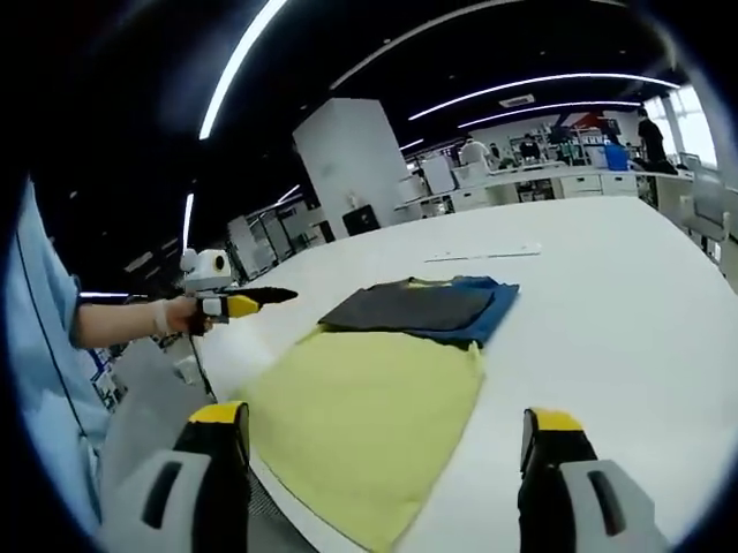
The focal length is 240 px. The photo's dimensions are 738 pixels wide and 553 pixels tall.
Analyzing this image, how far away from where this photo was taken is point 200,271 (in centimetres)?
29.7

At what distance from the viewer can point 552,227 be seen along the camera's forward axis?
0.523m

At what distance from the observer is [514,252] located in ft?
1.532

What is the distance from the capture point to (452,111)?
15.337 feet

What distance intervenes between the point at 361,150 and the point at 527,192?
3261 mm

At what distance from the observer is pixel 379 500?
0.473 feet

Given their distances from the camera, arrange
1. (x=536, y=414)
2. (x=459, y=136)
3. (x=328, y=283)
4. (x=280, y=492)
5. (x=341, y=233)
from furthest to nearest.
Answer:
(x=459, y=136) → (x=341, y=233) → (x=328, y=283) → (x=280, y=492) → (x=536, y=414)

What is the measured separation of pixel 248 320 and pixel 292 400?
55.4 cm

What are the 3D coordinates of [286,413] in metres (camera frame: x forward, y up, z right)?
(0.279, -0.158, -0.127)

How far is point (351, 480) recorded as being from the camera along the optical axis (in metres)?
0.169

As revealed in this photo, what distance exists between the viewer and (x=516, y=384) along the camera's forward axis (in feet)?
0.666

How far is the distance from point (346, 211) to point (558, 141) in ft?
16.835

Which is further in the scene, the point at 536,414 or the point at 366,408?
the point at 366,408

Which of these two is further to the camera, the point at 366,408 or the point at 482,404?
the point at 366,408

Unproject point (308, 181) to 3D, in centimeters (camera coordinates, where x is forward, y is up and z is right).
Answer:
(329.1, 172.4, -111.2)

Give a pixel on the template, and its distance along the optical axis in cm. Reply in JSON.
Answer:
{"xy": [484, 252], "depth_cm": 53.0}

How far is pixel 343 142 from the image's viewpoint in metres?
2.662

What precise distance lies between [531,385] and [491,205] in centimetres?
242.9
